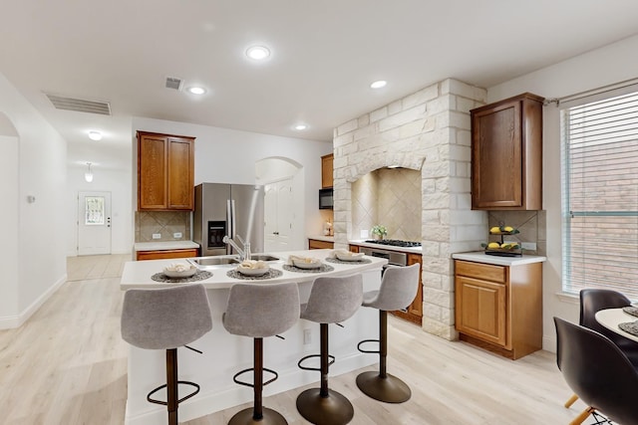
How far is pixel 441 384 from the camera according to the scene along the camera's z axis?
101 inches

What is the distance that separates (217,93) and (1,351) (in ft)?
11.0

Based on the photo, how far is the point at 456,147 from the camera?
136 inches

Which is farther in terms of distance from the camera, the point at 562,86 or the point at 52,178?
the point at 52,178

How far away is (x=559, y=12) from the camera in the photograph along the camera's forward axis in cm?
232

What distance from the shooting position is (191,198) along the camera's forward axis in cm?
477

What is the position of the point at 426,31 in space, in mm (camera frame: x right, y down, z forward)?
(825, -1396, 2553)

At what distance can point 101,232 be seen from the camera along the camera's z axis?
10320mm

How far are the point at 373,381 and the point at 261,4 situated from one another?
283 centimetres

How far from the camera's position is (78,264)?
8.39 m

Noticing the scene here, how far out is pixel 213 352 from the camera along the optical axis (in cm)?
225

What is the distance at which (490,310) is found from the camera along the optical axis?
309cm

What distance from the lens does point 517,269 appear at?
301 centimetres

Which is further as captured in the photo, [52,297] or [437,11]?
[52,297]

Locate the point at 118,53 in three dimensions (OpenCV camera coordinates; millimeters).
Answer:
(-1725, -1369, 2848)

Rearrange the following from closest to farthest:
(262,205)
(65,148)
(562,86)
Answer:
(562,86) < (262,205) < (65,148)

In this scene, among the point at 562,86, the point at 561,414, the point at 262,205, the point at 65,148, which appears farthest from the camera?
the point at 65,148

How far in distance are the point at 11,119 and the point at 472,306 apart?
16.9ft

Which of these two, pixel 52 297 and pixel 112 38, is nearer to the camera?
pixel 112 38

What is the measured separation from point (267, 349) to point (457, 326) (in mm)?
2051

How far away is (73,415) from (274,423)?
4.46 ft

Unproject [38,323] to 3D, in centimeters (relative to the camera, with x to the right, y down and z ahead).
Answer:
(-336, 134, 398)

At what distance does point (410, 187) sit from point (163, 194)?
3386 millimetres
